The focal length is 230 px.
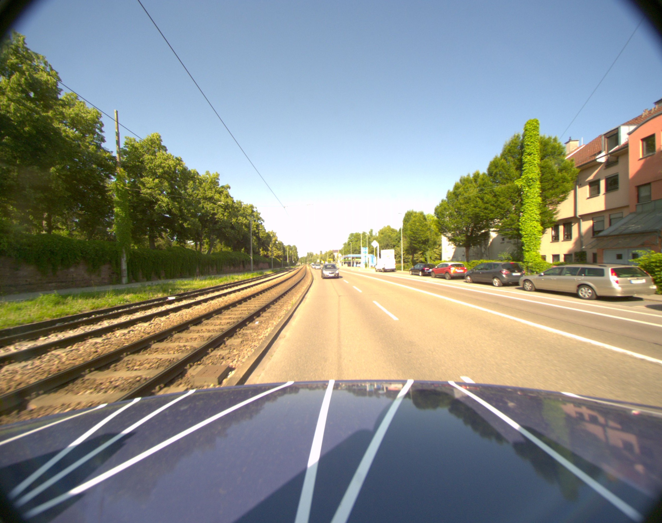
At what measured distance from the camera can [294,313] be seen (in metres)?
7.84

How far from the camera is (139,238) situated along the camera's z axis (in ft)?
96.6

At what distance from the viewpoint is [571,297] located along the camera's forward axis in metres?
11.1

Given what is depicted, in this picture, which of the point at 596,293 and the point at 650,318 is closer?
the point at 650,318

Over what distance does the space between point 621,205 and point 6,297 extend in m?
35.4

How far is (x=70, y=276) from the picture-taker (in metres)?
13.8

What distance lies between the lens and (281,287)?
1740 cm

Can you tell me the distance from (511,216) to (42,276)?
29884mm

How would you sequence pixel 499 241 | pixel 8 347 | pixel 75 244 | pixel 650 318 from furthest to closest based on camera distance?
pixel 499 241, pixel 75 244, pixel 650 318, pixel 8 347

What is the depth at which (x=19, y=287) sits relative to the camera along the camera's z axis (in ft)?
37.9

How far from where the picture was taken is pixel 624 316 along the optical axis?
7389mm

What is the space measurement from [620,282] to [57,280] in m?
26.9

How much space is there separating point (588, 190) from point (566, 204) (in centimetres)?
184

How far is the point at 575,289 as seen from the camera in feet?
33.7

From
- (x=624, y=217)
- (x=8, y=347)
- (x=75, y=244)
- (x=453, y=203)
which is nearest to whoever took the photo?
(x=8, y=347)

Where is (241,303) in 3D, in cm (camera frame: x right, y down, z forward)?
(-391, 171, 1001)

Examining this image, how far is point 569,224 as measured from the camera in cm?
1960

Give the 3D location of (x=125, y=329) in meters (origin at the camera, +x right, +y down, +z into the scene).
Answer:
(-5.37, 1.70, 6.03)

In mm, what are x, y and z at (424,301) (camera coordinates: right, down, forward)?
(3811, 1541, 9642)

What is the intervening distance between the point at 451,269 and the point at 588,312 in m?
12.9

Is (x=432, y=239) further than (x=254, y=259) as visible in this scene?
No

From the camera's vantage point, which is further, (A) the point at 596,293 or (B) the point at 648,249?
(B) the point at 648,249

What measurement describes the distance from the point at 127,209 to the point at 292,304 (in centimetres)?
1601
